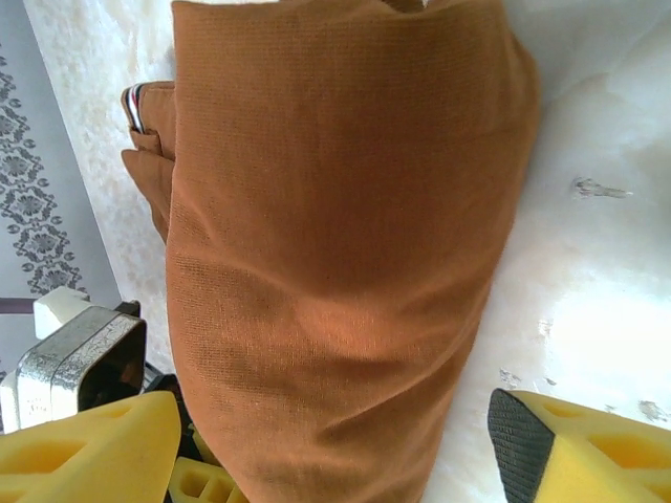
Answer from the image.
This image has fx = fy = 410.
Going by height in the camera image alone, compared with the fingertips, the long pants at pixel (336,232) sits higher.
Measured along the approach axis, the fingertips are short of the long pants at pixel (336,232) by 0.8 inches.
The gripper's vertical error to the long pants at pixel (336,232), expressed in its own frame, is 1.4 inches up.
